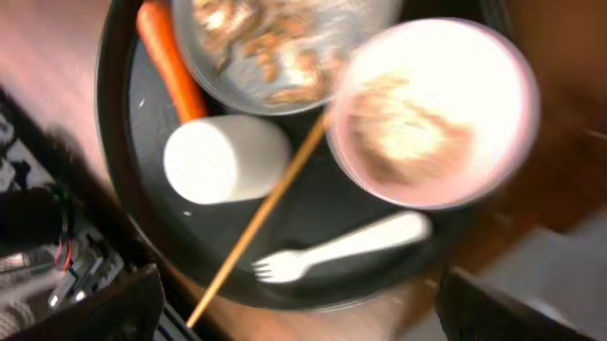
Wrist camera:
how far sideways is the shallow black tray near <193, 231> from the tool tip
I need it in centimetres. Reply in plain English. Seen from the wrist camera, the shallow black tray near <193, 231> is offset from the fingertips by 11.2 cm left.
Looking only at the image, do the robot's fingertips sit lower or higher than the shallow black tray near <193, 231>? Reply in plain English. The robot's fingertips are lower in the image.
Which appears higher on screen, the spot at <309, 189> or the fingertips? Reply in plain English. The spot at <309, 189> is higher in the photo.
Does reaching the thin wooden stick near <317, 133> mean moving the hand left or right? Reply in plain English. The thin wooden stick near <317, 133> is positioned to the gripper's right.
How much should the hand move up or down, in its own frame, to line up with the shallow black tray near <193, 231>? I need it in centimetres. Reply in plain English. The up/down move of the end effector in its own frame that lines it up with the shallow black tray near <193, 231> is 11.8 cm down.
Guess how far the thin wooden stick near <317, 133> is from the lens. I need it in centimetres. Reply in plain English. From the viewpoint of this photo, the thin wooden stick near <317, 133> is 27.2 cm away.
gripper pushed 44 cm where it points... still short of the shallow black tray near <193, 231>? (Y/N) N.
